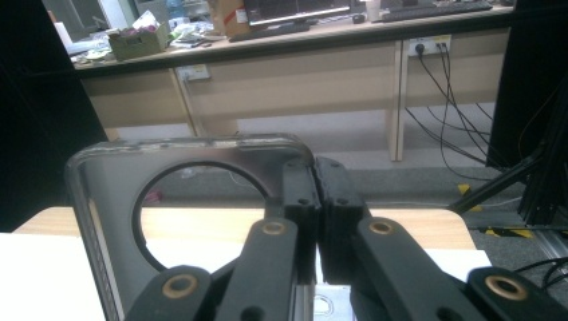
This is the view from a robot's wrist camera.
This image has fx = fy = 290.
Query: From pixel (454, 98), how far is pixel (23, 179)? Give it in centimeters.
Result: My estimate is 193 centimetres.
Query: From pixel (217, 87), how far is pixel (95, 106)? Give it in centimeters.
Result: My estimate is 85 centimetres.
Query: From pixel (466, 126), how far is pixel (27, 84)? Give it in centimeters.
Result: My estimate is 226 centimetres.
